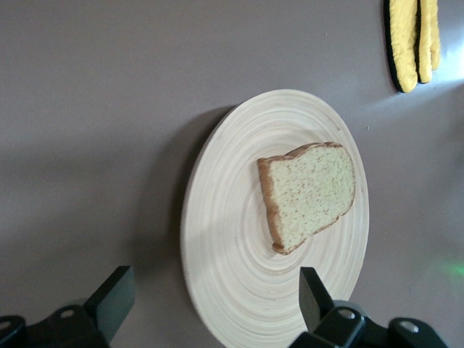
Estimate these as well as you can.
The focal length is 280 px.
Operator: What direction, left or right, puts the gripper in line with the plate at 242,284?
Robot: right
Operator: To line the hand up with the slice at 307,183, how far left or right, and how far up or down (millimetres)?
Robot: 99 right and 39 up
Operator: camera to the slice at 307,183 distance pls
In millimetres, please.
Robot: 343
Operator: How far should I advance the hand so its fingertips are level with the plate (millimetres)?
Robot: 133
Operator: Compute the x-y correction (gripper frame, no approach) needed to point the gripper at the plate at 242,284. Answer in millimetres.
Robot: 19 right and 66 down
